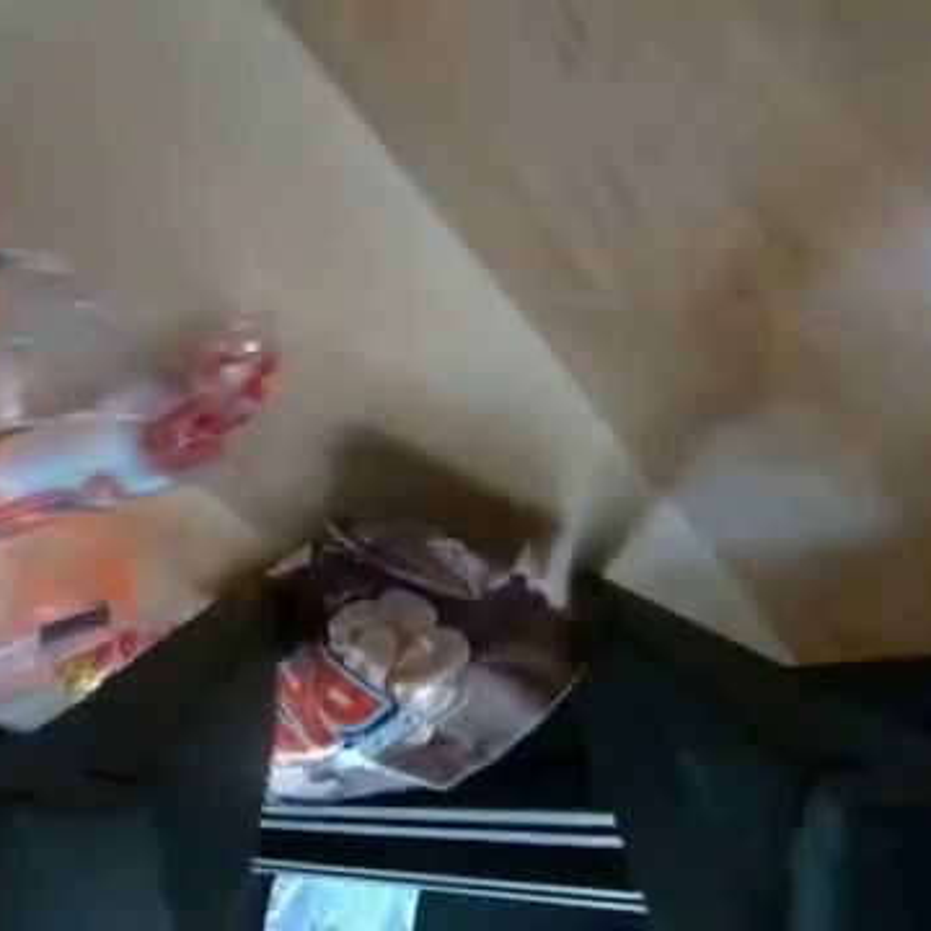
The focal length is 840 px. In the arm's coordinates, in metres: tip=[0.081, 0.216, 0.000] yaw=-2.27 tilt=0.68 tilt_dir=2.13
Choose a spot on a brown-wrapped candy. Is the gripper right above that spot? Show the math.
Brown-wrapped candy: at (422, 671)
Going straight down, the gripper lands at: (440, 611)
Gap right in the image ≈ -0.001 m
Gap up in the image ≈ 0.009 m (as if seen from straight overhead; perspective puts the point's pixel below the landing spot)
Image right, in the arm's axes = (cos(yaw), sin(yaw)) = (cos(-2.27), sin(-2.27)) = (-0.644, -0.765)
Image up, in the arm's axes = (-sin(yaw), cos(yaw)) = (0.765, -0.644)
Move = gap right × image right + gap up × image up = -0.001 × (-0.644, -0.765) + 0.009 × (0.765, -0.644) = (0.008, -0.005) m
New position = tip + move = (0.081, 0.216) + (0.008, -0.005) = (0.089, 0.211) m
Distance to move = √(0.008² + (-0.005)²) = 0.009 m
Lined up (within 0.02 m)? 0.009 < 0.02, so yes
